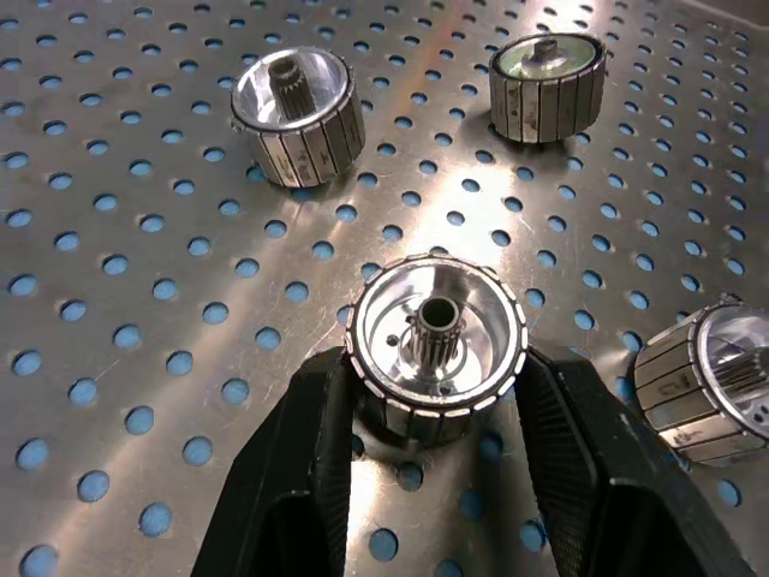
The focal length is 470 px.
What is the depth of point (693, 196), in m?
0.164
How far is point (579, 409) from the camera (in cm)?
7.3
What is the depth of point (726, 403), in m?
0.099
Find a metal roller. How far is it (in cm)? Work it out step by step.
Location: (546, 78)
Endpoints: (490, 88), (602, 88)
Size in pixels = 602 - 490 = 112 px
Real size: about 3.6 cm
Distance = focal length * real size / size in pixels = 470 * 3.6 / 112 = 15.1 cm
